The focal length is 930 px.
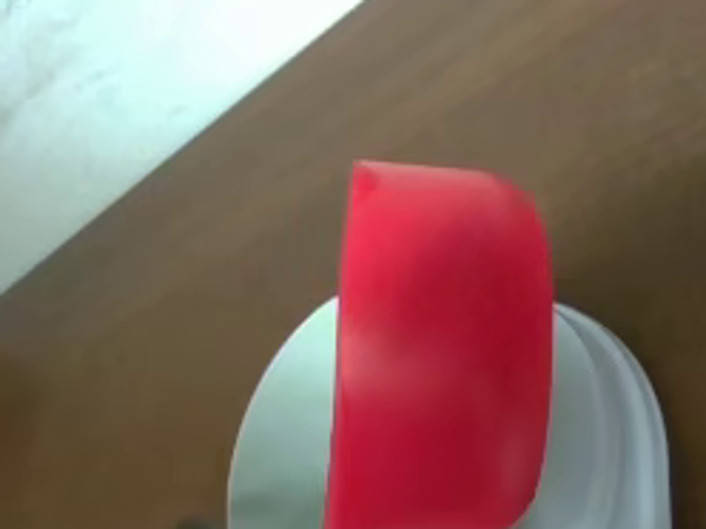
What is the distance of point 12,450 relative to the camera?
781mm

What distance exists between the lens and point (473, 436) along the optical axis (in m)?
0.10

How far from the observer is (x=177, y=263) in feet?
2.25

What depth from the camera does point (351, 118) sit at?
0.58 meters

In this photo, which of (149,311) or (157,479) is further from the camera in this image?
(149,311)

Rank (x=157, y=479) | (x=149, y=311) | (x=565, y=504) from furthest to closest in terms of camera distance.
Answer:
1. (x=149, y=311)
2. (x=157, y=479)
3. (x=565, y=504)

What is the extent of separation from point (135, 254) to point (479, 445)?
68.0 centimetres

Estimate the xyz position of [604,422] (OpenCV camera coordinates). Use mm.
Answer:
(81, 51, 295)

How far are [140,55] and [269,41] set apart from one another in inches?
3.93

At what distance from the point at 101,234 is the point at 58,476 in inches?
9.41

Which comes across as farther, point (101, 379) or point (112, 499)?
point (101, 379)

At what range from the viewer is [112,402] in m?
0.67

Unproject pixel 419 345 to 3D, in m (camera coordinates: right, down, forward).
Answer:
(0.008, 0.009, 0.104)

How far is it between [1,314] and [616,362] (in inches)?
31.45

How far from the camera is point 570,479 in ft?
0.96

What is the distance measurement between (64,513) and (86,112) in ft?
1.04

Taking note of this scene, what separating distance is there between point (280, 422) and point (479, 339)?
0.26 metres

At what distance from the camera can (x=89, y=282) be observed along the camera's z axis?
80.9 cm

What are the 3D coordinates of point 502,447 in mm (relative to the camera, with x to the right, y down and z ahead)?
(17, 21, 105)

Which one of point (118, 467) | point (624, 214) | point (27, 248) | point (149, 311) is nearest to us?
point (624, 214)

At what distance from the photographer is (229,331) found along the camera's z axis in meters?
0.58

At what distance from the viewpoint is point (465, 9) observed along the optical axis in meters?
0.53

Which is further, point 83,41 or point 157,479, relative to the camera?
point 83,41
